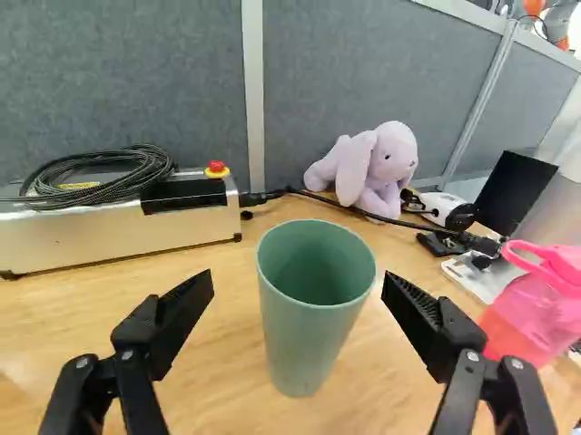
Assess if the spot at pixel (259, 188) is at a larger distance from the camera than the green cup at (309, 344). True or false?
true
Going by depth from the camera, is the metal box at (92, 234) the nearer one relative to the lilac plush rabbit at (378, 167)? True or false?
true
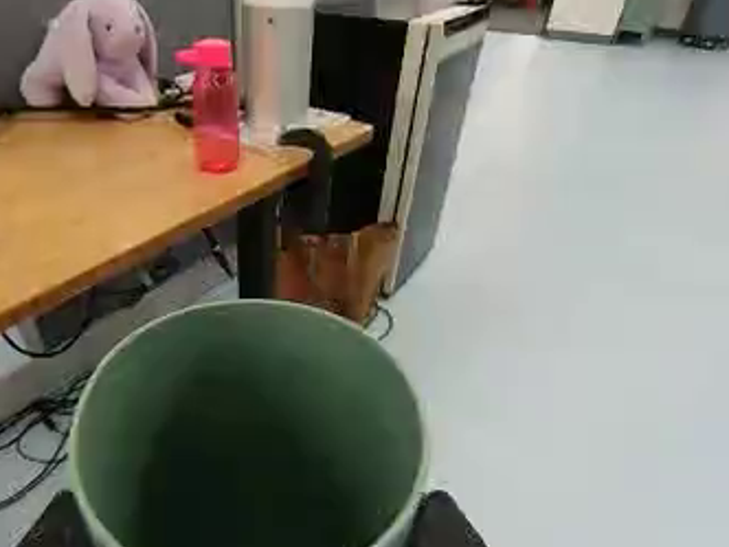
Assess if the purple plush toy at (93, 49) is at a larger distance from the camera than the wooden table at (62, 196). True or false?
true
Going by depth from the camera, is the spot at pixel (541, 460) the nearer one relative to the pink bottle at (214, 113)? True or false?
false
